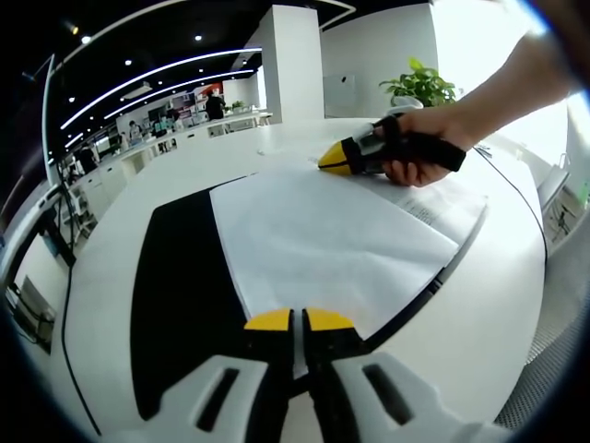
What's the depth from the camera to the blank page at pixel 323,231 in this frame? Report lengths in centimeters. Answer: 18.5 cm.
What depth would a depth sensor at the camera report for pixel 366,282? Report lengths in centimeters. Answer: 13.2 cm.
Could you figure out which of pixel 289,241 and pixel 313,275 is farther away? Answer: Pixel 289,241.
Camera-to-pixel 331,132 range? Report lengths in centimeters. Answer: 64.3 cm.
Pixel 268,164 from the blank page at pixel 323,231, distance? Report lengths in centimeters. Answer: 24.5 cm.
